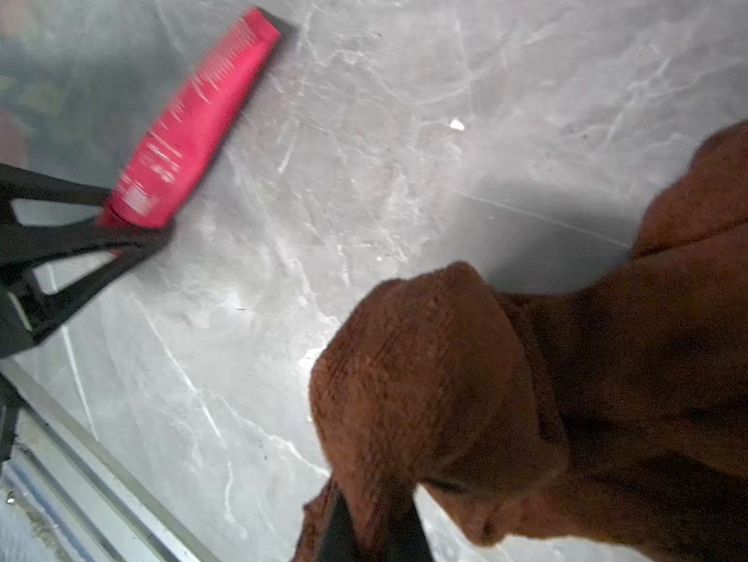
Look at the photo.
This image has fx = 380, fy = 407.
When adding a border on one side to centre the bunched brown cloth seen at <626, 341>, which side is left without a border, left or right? Left
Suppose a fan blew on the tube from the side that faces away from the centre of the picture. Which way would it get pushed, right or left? Right
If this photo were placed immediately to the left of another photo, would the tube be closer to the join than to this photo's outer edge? No
